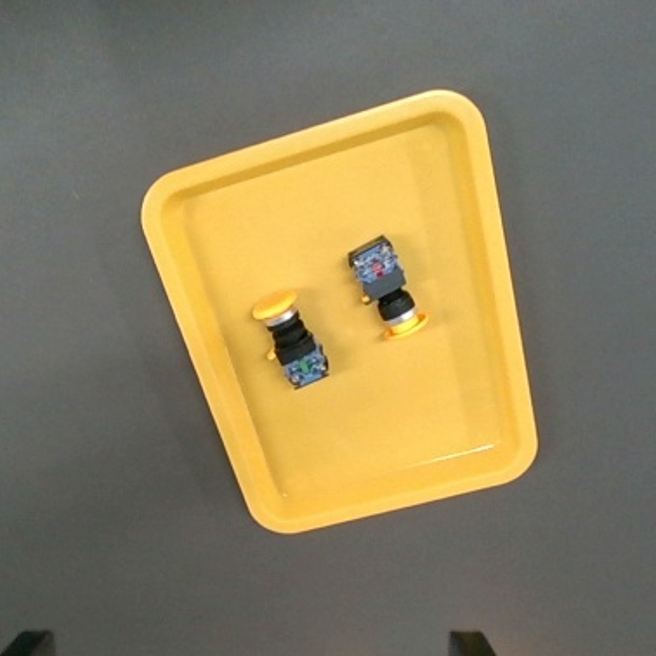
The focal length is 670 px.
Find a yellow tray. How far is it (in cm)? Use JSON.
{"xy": [420, 417], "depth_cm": 61.0}
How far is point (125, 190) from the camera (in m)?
0.538
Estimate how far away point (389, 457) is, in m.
0.627
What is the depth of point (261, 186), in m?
0.530
